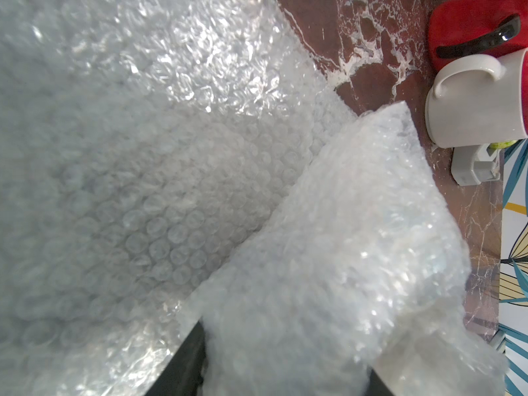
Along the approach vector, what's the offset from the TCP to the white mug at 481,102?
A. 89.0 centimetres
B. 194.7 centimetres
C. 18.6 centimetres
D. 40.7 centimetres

C

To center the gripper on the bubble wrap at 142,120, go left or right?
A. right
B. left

B

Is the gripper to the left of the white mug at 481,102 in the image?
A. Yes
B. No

A

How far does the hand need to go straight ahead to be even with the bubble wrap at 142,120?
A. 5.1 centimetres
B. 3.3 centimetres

A

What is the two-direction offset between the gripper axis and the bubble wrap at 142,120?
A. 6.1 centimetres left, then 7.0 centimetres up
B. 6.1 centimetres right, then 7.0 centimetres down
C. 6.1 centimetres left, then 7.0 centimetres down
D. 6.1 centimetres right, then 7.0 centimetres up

A

